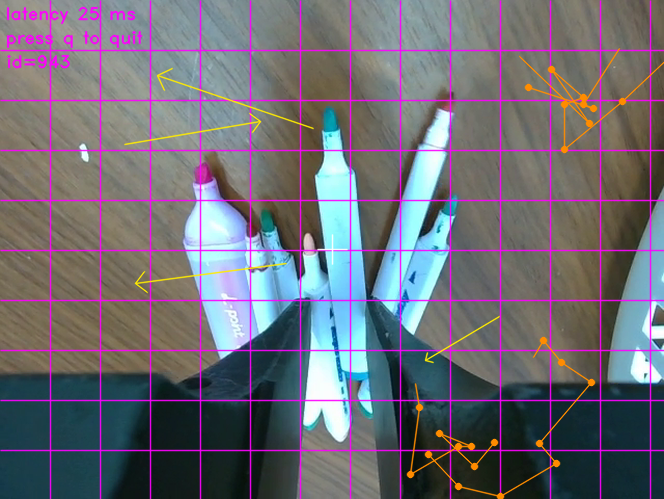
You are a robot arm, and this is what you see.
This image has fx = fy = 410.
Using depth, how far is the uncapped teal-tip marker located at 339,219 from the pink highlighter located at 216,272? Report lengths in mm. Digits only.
47
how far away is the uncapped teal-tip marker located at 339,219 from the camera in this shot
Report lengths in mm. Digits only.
134
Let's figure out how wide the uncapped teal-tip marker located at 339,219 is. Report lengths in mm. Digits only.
13
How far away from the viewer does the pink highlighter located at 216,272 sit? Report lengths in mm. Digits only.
141
